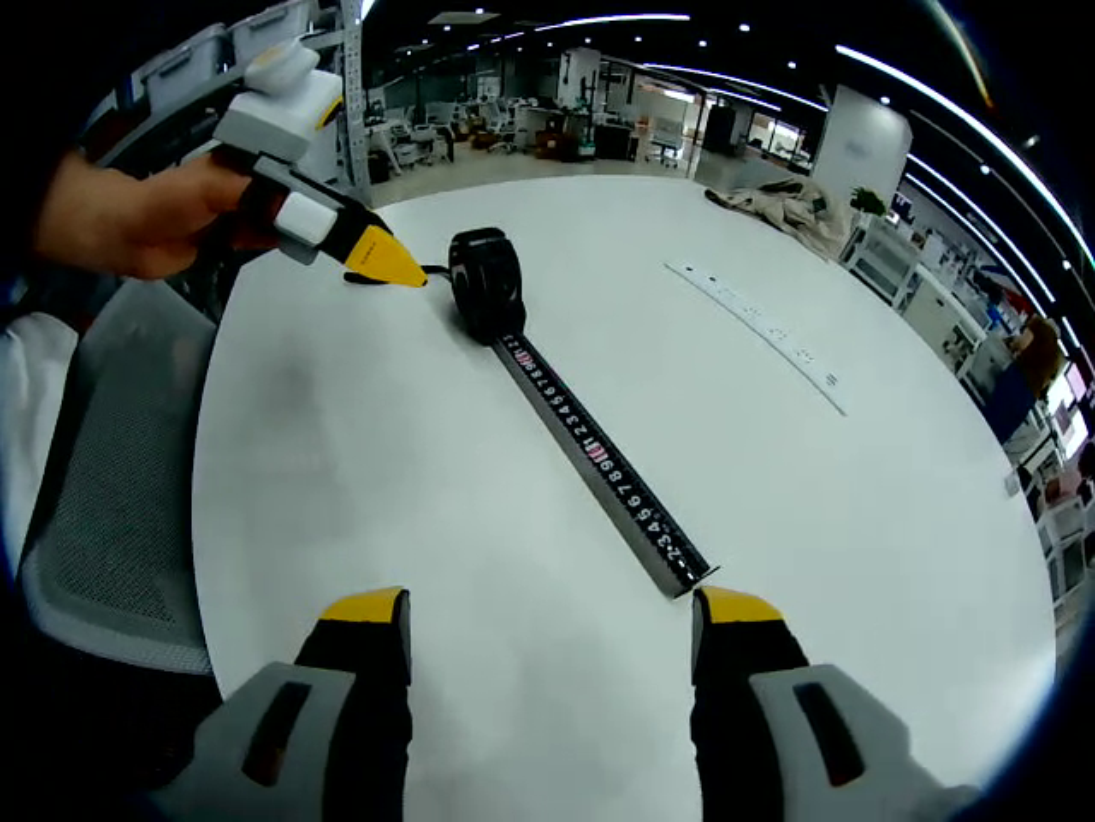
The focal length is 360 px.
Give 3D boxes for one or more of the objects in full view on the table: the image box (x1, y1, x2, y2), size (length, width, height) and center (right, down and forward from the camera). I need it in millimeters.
- black tape measure: [448, 228, 715, 596]; [289, 45, 81]; [8, -20, 227] mm

